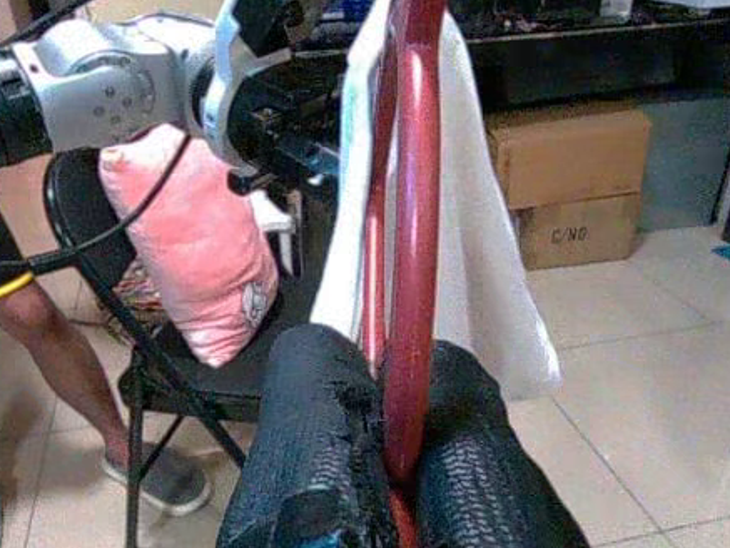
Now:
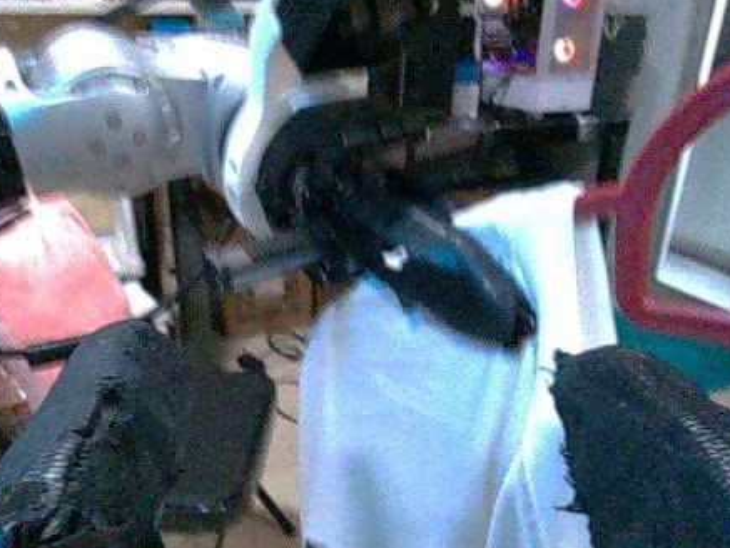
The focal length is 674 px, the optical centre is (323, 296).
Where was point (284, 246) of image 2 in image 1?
moved
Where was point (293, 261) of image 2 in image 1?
moved
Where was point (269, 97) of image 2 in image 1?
moved
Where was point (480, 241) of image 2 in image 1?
moved
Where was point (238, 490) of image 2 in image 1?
hidden
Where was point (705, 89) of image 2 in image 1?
moved
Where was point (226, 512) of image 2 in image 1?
hidden
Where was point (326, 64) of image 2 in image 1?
moved
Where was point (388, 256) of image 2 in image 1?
moved
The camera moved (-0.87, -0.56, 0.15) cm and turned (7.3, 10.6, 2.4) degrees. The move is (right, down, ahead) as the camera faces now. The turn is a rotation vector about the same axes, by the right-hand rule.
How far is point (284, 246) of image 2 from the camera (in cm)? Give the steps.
Same point in image 1: it moved, so can't triangulate
Depth by eye ≈ 22.4 cm
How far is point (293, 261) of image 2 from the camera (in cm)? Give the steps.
Same point in image 1: it moved, so can't triangulate
Depth by eye ≈ 22.5 cm
